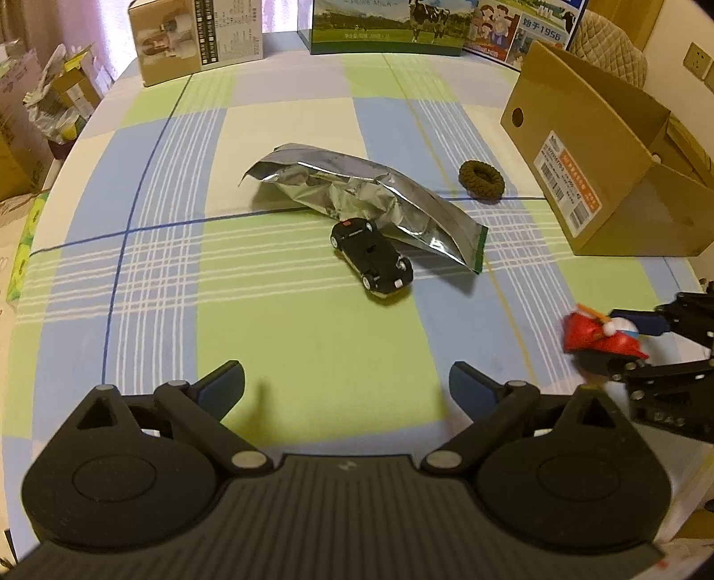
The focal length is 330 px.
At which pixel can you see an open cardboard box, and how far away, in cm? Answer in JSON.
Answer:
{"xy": [592, 177], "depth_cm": 22.4}

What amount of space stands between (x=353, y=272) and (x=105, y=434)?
0.191m

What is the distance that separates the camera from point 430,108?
356 mm

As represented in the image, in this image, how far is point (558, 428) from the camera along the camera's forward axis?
0.064 metres

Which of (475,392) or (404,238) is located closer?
(475,392)

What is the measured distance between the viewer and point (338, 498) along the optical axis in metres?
0.051

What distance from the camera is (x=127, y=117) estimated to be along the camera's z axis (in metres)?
0.313

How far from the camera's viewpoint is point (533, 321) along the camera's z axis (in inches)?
8.82

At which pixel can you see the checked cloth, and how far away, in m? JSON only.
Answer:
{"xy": [291, 336], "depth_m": 0.205}

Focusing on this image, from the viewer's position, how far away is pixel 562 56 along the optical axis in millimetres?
262

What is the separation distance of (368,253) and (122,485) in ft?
0.630

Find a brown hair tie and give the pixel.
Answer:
(481, 175)

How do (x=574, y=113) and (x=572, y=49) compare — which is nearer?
(x=574, y=113)

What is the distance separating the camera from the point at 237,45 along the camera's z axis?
0.359 m

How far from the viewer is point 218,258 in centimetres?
22.8

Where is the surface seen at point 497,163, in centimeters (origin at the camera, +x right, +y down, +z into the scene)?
(16.0, -13.1, 31.6)

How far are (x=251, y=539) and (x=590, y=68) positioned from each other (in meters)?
0.501

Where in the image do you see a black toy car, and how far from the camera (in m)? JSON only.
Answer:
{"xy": [373, 253], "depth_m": 0.218}

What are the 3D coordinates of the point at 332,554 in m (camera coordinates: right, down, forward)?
(-0.002, 0.040, 0.038)

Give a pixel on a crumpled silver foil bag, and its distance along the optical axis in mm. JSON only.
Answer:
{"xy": [357, 192], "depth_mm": 214}

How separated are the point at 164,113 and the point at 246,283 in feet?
0.889

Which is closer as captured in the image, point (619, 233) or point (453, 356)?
point (453, 356)
